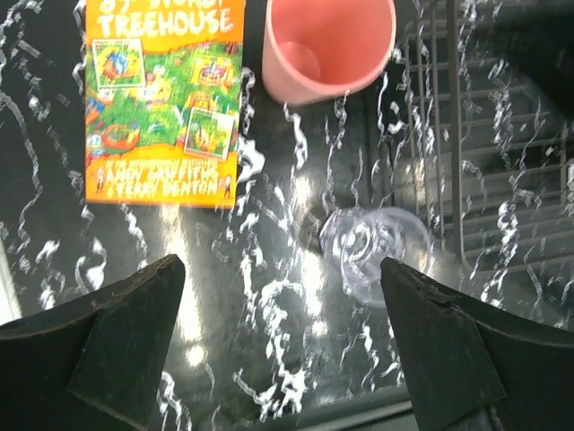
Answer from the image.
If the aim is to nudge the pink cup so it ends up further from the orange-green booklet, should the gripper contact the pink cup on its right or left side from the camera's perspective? left
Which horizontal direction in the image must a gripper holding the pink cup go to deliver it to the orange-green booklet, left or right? left
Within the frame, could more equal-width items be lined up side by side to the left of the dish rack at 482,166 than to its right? yes
